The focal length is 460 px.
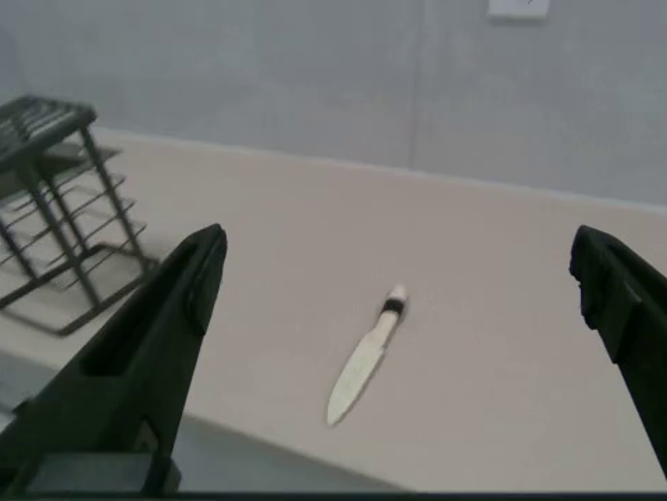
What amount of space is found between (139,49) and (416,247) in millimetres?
754

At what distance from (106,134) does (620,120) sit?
98.1 centimetres

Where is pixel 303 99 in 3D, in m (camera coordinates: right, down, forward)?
(-0.057, -0.292, 0.886)

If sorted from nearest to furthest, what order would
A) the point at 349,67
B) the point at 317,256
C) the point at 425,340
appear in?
the point at 425,340 → the point at 317,256 → the point at 349,67

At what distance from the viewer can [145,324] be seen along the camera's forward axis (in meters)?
0.090

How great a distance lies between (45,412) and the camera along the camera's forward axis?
0.069 meters

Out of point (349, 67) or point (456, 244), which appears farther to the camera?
point (349, 67)

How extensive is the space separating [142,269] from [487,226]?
1.549 feet

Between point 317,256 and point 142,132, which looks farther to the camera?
point 142,132

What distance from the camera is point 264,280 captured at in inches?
22.88

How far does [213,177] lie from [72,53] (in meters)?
0.544

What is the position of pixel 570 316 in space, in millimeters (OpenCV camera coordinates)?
(270, 75, 498)

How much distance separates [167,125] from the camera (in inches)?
41.03

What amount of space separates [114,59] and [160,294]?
1102 mm

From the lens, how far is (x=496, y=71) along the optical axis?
716mm

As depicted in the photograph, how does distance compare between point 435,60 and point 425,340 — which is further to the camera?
point 435,60

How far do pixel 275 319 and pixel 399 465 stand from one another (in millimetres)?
215

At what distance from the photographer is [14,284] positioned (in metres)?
0.610

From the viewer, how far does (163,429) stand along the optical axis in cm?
8.5

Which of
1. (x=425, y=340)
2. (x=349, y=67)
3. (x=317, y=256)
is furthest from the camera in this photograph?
(x=349, y=67)

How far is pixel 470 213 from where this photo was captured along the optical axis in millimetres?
671

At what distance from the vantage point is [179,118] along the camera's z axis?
3.402ft

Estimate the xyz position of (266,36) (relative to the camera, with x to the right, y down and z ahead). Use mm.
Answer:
(-123, -393, 845)
